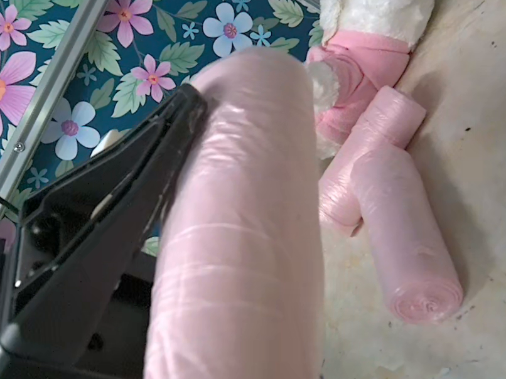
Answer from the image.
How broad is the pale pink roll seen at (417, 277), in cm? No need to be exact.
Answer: 5 centimetres or so.
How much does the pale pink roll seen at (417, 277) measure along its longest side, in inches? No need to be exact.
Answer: around 5 inches
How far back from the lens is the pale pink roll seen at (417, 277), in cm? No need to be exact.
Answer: Around 27 centimetres.
